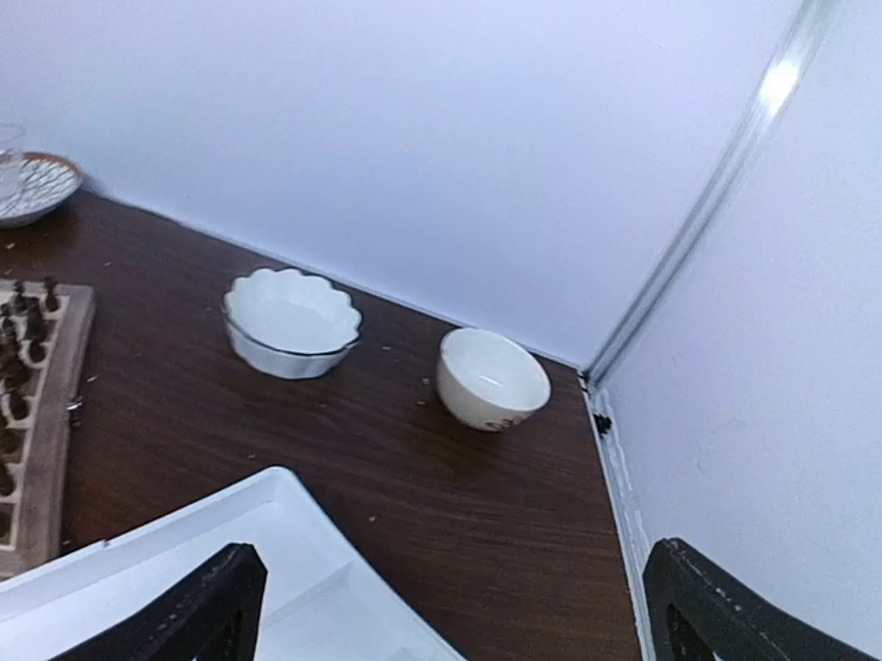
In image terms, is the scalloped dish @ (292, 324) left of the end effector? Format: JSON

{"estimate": true}

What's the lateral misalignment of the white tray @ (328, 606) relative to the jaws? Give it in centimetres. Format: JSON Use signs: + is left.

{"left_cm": 8.1}

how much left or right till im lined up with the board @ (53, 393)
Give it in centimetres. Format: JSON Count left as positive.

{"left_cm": 30.1}

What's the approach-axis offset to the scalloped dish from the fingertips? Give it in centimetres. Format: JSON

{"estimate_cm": 37.0}

